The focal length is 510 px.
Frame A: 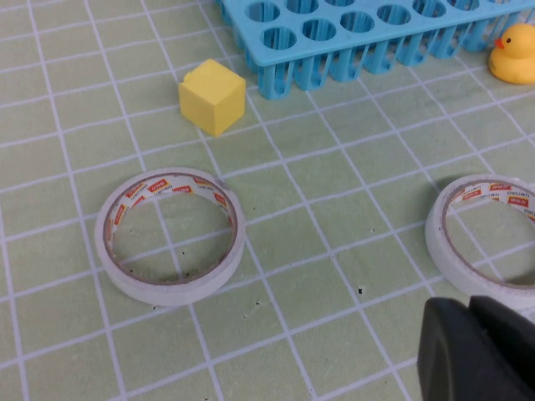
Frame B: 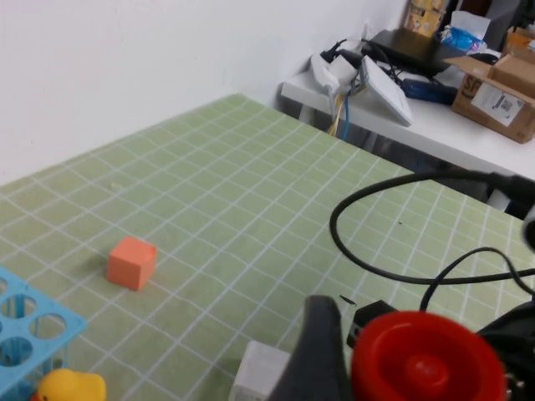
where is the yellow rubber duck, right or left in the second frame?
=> Left
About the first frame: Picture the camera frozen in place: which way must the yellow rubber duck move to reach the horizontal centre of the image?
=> Left
